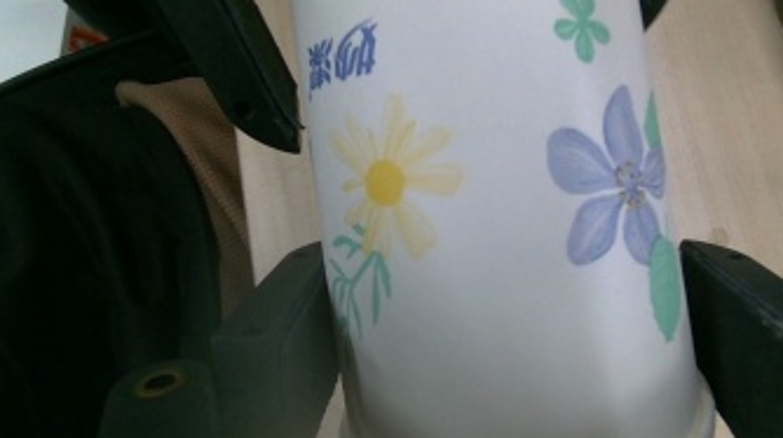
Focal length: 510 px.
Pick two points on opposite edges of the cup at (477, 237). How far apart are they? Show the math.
Physical size ≈ 4.5 cm
Opposite edges: (324, 254), (669, 216)
Size in the image = √((669 - 324)² + (254 - 216)²) = 347 px
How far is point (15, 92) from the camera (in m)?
0.393
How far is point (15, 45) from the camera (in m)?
0.769
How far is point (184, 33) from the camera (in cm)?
7.6
